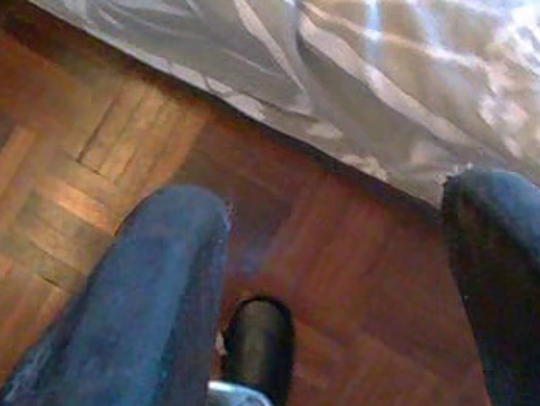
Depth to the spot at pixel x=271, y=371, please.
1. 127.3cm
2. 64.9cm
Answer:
2. 64.9cm
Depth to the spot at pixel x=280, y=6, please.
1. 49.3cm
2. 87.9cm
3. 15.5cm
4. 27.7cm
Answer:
4. 27.7cm
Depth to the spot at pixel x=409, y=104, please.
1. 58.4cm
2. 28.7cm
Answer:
2. 28.7cm
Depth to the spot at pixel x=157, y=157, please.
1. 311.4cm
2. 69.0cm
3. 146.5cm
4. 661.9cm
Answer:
2. 69.0cm
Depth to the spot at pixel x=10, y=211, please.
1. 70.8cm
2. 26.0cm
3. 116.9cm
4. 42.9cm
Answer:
1. 70.8cm
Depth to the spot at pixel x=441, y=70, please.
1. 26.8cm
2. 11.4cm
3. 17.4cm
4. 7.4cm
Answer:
1. 26.8cm
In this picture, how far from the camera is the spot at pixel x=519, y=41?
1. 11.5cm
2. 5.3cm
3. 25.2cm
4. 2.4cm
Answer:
3. 25.2cm
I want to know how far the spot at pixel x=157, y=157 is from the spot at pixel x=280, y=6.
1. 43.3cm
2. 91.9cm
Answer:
1. 43.3cm
